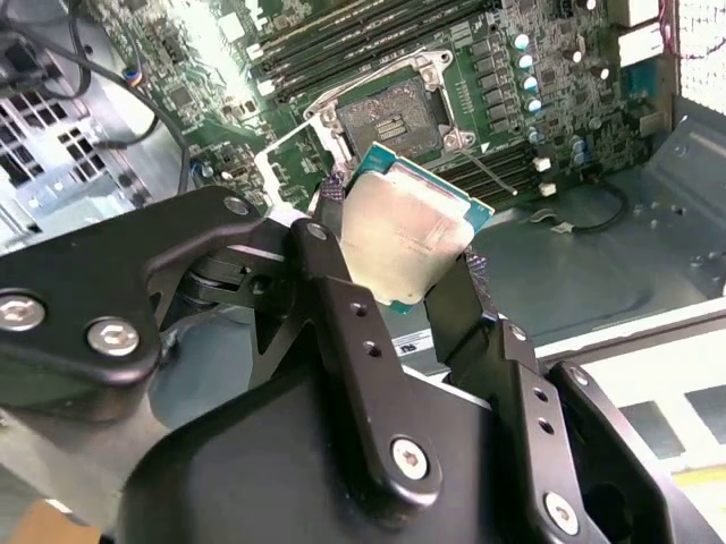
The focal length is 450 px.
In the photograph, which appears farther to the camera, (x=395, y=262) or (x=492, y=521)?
(x=395, y=262)

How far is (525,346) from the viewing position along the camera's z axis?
11.5 cm

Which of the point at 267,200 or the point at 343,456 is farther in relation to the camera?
the point at 267,200

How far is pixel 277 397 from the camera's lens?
6.8cm

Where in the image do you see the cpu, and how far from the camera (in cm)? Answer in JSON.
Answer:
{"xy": [403, 232], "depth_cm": 14.4}

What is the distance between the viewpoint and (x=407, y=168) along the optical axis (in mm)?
137

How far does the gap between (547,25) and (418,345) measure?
0.21 metres

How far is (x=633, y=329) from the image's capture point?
208 mm

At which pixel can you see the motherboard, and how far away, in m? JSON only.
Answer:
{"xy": [228, 58], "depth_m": 0.284}

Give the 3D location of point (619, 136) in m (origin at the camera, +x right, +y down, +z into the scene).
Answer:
(0.177, -0.091, 0.305)

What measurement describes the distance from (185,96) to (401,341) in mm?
214

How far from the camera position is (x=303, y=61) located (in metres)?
0.28

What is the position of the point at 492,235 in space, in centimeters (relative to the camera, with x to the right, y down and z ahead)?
(9.7, -2.5, 33.1)

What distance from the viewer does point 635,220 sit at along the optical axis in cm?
27.3

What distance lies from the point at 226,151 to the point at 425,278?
0.718ft

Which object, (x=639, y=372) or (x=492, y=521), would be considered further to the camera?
(x=639, y=372)

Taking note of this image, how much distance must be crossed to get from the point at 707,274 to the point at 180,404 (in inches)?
12.58

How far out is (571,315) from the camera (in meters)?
0.24

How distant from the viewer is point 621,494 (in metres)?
0.09
